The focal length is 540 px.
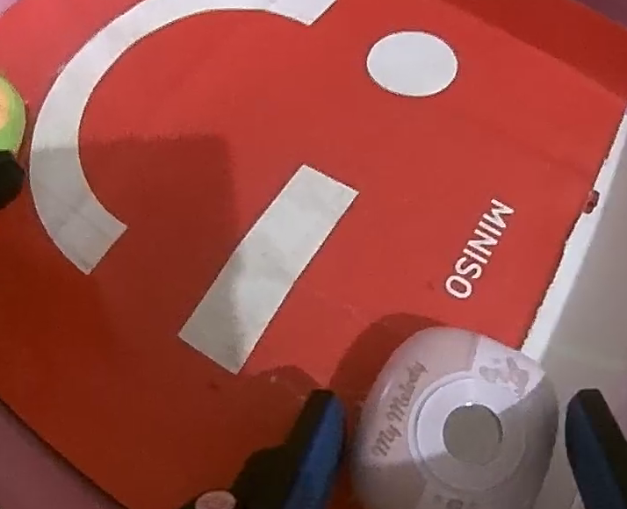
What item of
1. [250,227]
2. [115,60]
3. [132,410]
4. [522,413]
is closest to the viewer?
[522,413]

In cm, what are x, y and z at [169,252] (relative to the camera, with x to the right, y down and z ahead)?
(-4.3, -0.1, 15.7)

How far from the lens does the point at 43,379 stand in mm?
140

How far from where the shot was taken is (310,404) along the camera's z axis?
11.4 cm

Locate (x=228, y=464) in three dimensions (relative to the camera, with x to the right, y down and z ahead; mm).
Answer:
(-24, 53, 131)

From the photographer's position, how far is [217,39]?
19.1cm

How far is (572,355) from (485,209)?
0.170ft

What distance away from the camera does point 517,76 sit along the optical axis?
0.578 feet

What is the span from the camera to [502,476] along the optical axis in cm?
10.4

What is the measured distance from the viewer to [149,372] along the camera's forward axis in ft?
0.465

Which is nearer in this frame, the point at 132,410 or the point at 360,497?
the point at 360,497

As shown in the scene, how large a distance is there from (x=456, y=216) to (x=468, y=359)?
0.184ft

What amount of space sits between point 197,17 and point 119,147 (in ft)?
0.211

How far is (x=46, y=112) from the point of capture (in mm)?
180

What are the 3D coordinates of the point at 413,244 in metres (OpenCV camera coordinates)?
(0.029, -0.003, 0.155)

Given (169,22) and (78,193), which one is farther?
(169,22)

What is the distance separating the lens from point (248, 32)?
0.193 meters

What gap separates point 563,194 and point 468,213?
33mm

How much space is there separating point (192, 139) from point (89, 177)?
0.037 metres

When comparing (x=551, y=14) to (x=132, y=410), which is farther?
(x=551, y=14)

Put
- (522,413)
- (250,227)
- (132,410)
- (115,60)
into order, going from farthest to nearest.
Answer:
(115,60) → (250,227) → (132,410) → (522,413)

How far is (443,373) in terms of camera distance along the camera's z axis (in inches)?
4.47

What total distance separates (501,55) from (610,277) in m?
0.091
